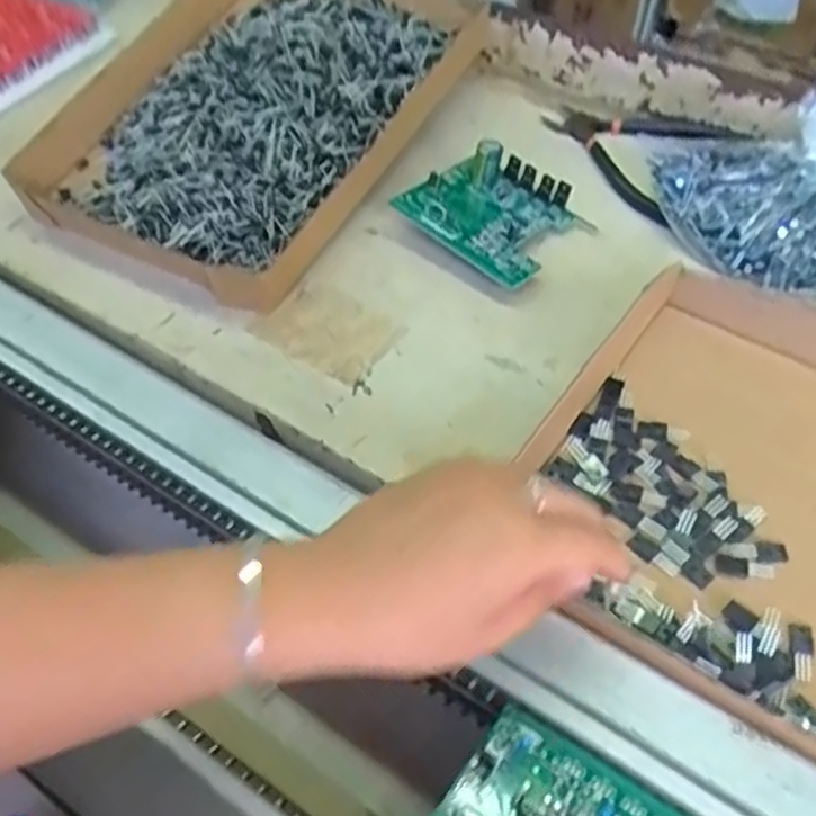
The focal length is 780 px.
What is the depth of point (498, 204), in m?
0.50
